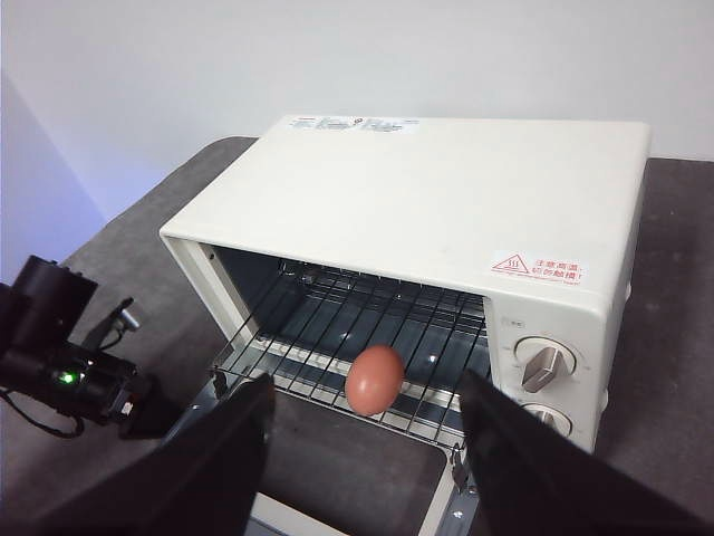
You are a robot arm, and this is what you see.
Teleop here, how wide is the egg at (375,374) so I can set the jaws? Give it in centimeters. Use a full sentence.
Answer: The physical width of the egg at (375,374) comes out to 4.4 centimeters.
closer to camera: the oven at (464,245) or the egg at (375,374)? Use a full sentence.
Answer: Comparing the oven at (464,245) and the egg at (375,374), the smaller distance from the camera belongs to the oven.
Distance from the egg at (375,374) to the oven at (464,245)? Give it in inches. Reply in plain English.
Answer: Straight-line distance, the oven at (464,245) to the egg at (375,374): 5.8 inches.
